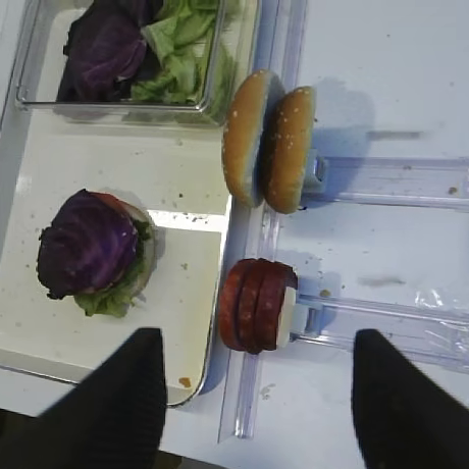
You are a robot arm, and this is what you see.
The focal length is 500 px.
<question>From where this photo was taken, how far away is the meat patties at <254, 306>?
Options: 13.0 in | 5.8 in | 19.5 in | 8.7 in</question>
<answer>13.0 in</answer>
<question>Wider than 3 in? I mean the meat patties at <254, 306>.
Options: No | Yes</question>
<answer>No</answer>
